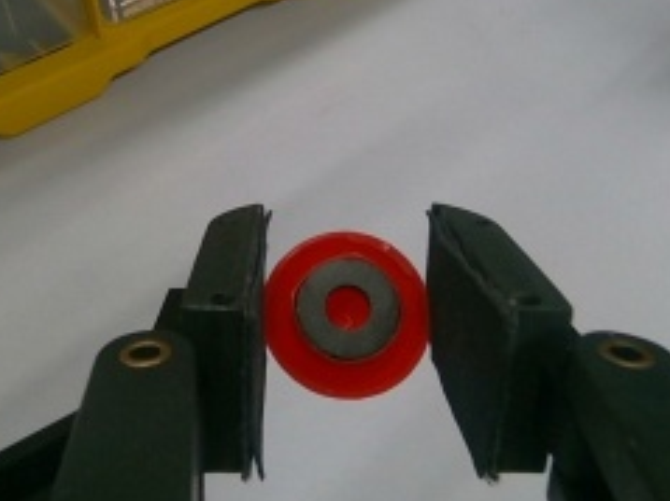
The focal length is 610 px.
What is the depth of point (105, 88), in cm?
30.8
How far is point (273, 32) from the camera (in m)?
0.35
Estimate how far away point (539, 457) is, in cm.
7.7
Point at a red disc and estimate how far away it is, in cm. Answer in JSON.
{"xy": [343, 379], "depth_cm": 9.0}
